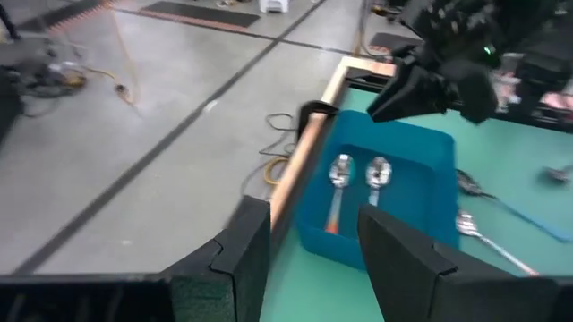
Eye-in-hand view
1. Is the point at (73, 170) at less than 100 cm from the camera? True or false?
False
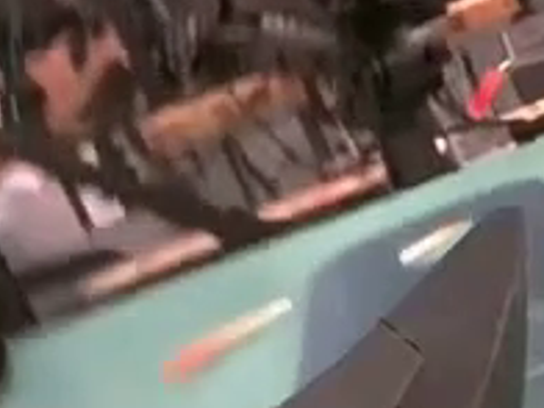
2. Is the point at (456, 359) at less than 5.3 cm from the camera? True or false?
False
